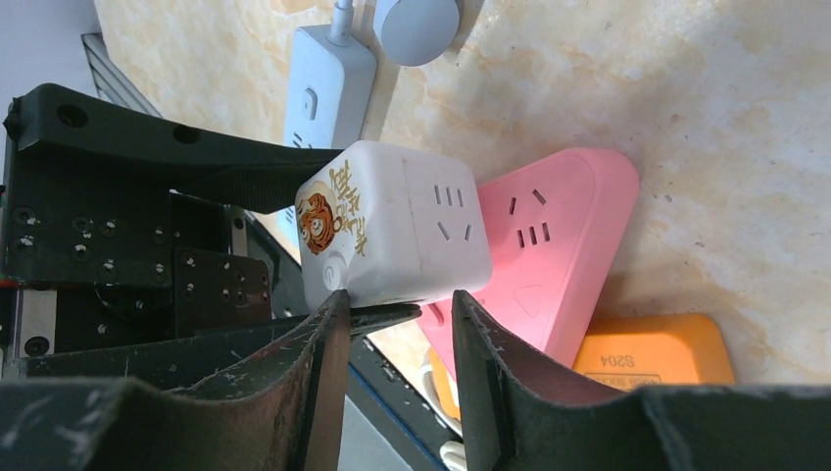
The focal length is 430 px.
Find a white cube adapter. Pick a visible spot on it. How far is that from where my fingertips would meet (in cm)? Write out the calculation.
Where the fingertips would meet: at (404, 297), depth ≈ 14.9 cm
White cube adapter: at (390, 225), depth ≈ 13.9 cm
Forward = object depth - fingertip depth = 13.9 - 14.9 = -1.0 cm
Right of the fingertips ≈ -0.4 cm
Down from the fingertips ≈ -2.5 cm
Straight-line distance = √(forward² + right² + down²) = √((-1.0)² + (-0.4)² + (-2.5)²) = 2.7 cm
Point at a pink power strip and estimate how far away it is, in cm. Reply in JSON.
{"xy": [558, 205], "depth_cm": 16.1}
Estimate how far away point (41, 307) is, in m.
0.128
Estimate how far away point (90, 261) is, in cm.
13.7
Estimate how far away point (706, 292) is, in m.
0.175
